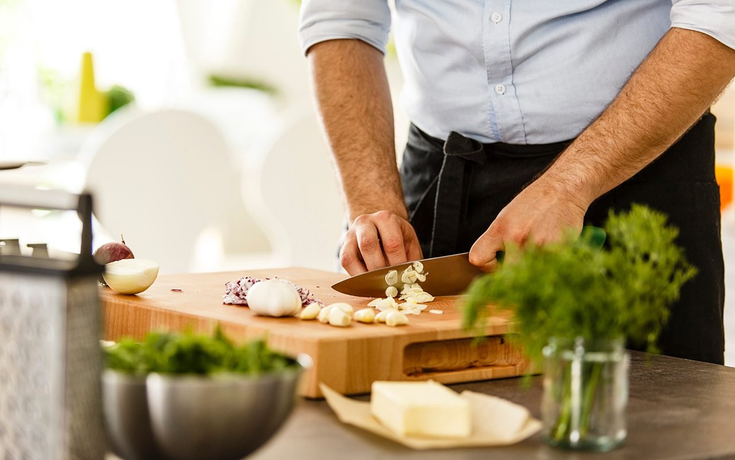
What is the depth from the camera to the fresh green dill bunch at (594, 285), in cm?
136.8
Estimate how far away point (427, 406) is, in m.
1.413
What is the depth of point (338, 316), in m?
1.646
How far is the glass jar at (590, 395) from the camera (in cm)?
138.7
